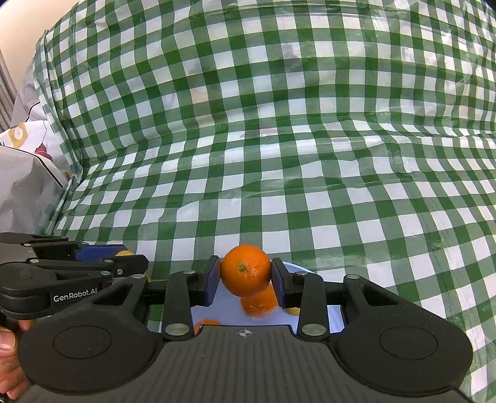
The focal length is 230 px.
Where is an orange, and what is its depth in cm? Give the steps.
Location: (245, 267)
Endpoints: (244, 244), (246, 296)
Span in the image = √((246 - 244)² + (296 - 244)²) = 52 px
True span ≈ 3.2 cm
Distance = focal length × true span / span in the image = 230 × 3.2 / 52 = 14.2 cm
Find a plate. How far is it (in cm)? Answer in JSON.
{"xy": [226, 309], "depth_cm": 23.1}
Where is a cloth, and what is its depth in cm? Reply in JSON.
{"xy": [328, 136], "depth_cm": 37.5}
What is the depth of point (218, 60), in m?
0.357
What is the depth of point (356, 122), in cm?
39.3
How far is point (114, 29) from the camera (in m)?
0.305
